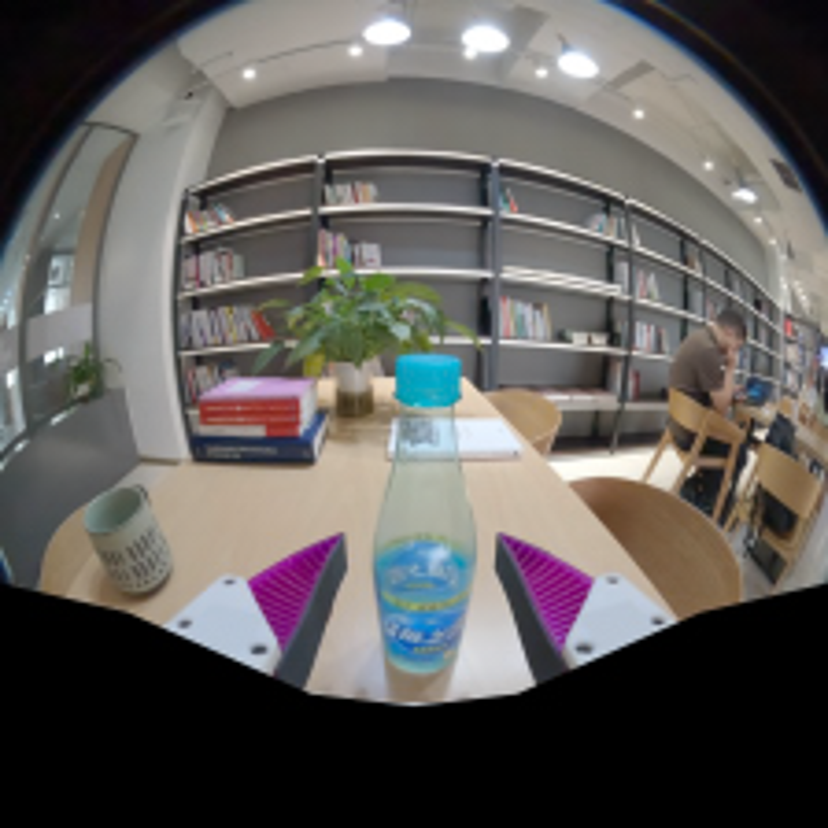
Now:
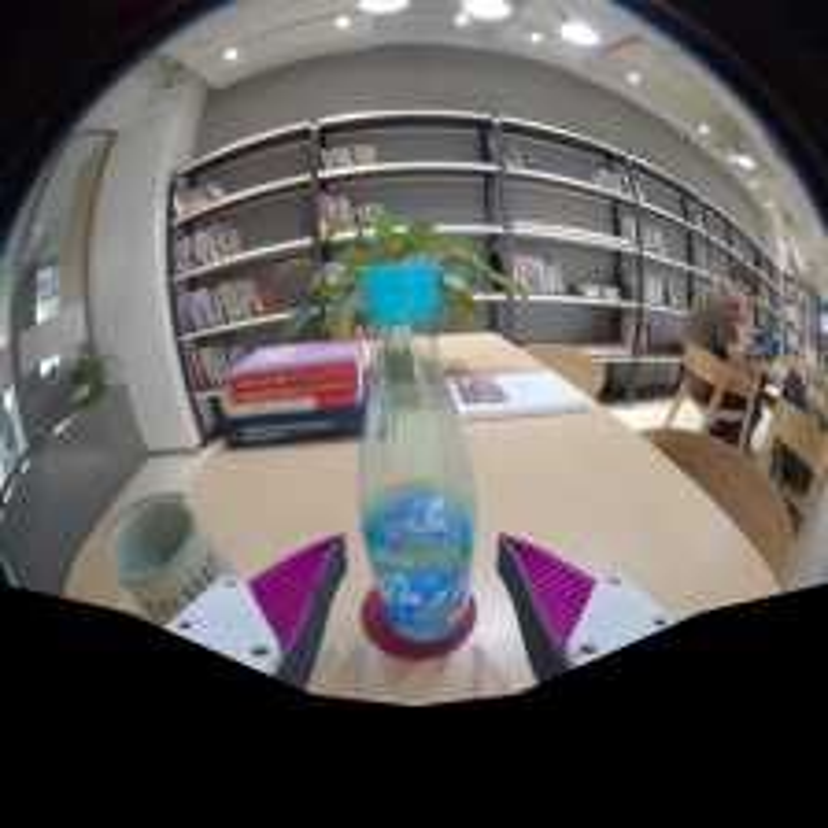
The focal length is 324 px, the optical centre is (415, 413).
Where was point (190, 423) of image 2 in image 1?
[181, 436]
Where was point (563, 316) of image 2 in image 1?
[549, 362]
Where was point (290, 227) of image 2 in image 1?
[290, 259]
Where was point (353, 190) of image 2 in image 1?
[352, 227]
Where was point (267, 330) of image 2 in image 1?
[262, 357]
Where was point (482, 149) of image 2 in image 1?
[480, 192]
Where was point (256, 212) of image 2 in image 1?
[260, 240]
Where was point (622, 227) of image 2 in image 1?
[615, 272]
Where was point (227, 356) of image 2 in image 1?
[221, 377]
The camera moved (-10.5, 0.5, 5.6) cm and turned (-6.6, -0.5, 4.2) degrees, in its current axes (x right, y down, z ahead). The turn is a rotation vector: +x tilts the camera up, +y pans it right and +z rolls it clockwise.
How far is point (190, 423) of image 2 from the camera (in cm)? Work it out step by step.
Match in image 1: (181, 436)
Lens distortion: too large to triangulate
Depth ≈ 189.6 cm
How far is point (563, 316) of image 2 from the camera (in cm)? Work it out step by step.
Match in image 1: (549, 362)
Lens distortion: too large to triangulate
Depth ≈ 218.4 cm
